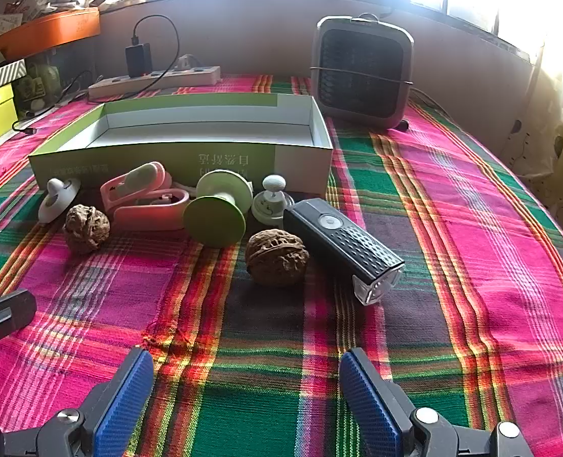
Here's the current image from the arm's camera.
Query: Give me the depth of the green spool at 218,215.
Result: 15.5 cm.
Query: Give the depth of the grey heater at 363,71 relative to the camera.
Result: 31.3 cm.
Query: From where this photo was taken, how far away is the pink clip case at 145,202?
Result: 17.8 cm.
Query: what is distance of the white dome toy at 57,200 to the camera
Result: 17.0 cm.
Query: how far away is the black bike light at 348,243 from the camera in this shot
Result: 14.5 cm.
Query: Please report the distance between the lens and the spot at pixel 445,281.
Result: 16.1 cm.
Query: Let me know the depth of the power strip at 155,78.
Result: 48.3 cm.
